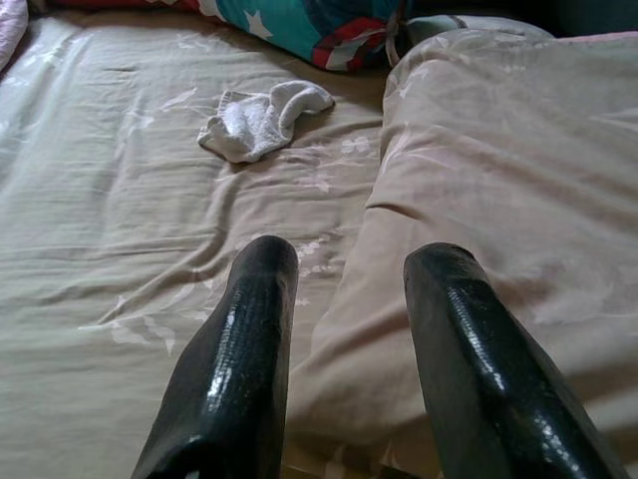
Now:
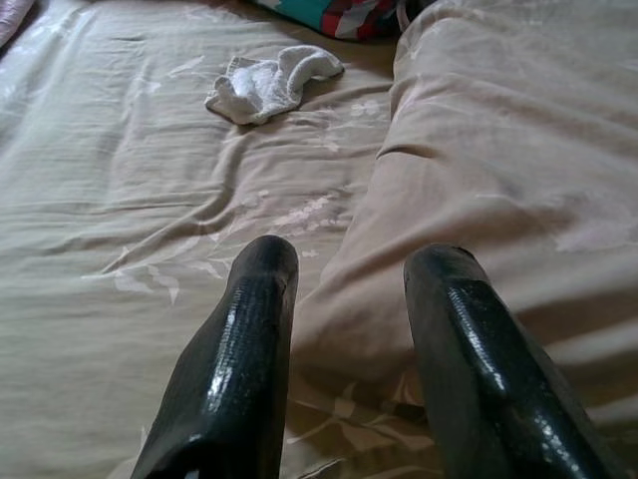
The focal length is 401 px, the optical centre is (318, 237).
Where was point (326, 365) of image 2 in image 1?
[317, 435]
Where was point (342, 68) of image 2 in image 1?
[333, 102]
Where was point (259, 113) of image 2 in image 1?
[251, 152]
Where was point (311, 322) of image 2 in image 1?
[303, 394]
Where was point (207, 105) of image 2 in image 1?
[200, 142]
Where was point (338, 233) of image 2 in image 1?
[329, 279]
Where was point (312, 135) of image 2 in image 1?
[304, 173]
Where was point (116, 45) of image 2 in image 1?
[108, 76]
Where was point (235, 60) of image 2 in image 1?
[227, 94]
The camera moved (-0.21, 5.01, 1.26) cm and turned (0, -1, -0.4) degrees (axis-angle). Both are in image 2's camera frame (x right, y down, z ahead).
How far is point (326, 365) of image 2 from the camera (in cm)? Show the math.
In image 1: (317, 435)
Lens distortion: small
With the camera's turn undone = (317, 435) rotated by (0, 1, 0.4) degrees = (323, 435)
Parallax in y = 435 − 365 = 70 px
Pixels from centre = 435 − 237 = 198 px
Depth = (focal length × move down − pixels from centre × move ahead) ÷ parallax = (401 × 5.01 − 198 × 1.26) ÷ 70 = (2009.01 − 249.48) ÷ 70 = 1759.53 ÷ 70 = 25.1 cm
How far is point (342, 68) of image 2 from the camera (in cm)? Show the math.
In image 1: (333, 102)
Lens distortion: small
With the camera's turn undone = (333, 102) rotated by (0, 1, 0.4) degrees = (341, 102)
Parallax in y = 102 − 68 = 34 px
Pixels from centre = 102 − 237 = -135 px
Depth = (focal length × move down − pixels from centre × move ahead) ÷ parallax = (401 × 5.01 − (-135) × 1.26) ÷ 34 = (2009.01 − (-170.1)) ÷ 34 = 2179.11 ÷ 34 = 64.1 cm
